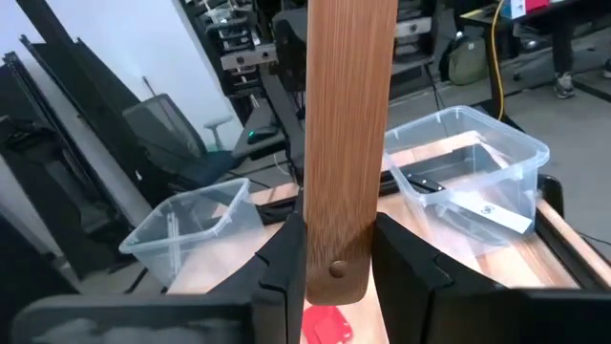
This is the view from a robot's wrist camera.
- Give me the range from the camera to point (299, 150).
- 0.66 m
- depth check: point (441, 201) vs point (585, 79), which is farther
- point (585, 79)
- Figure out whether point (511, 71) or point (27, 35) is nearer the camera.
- point (27, 35)
